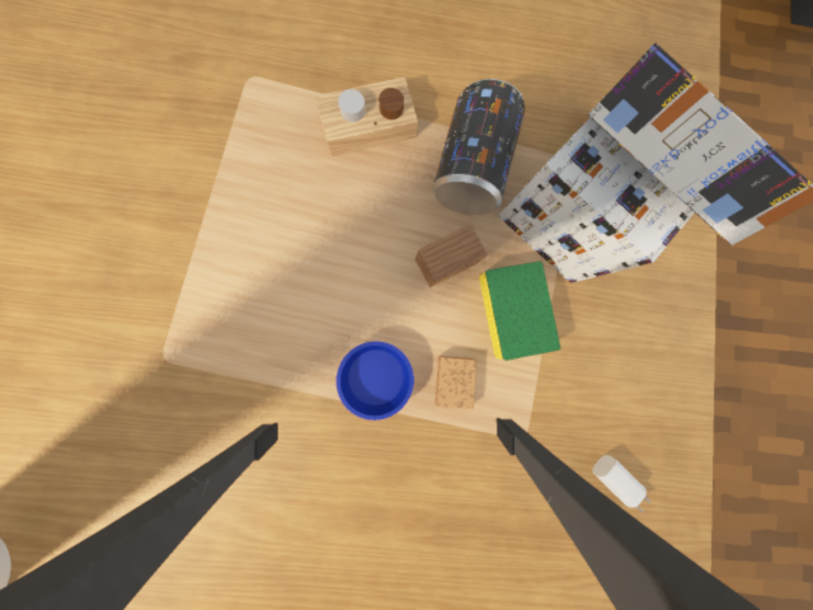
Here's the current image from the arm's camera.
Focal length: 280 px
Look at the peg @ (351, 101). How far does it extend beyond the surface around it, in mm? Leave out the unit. 12
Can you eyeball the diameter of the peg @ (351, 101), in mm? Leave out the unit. 27
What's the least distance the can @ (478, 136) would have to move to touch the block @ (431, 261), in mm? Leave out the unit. 25
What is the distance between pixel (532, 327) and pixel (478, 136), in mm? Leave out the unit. 197
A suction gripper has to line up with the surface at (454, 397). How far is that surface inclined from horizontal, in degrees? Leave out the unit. 0
